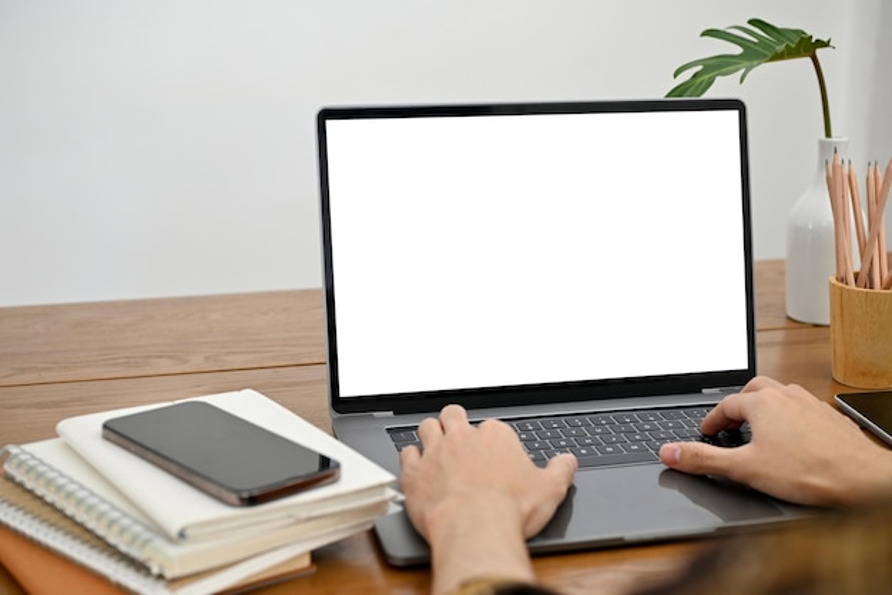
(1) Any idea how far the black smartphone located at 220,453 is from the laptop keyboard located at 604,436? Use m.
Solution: Approximately 0.32 meters
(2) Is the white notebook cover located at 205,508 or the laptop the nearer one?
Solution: The white notebook cover
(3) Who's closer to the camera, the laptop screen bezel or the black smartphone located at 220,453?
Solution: The black smartphone
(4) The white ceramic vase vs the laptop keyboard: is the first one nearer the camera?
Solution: Nope
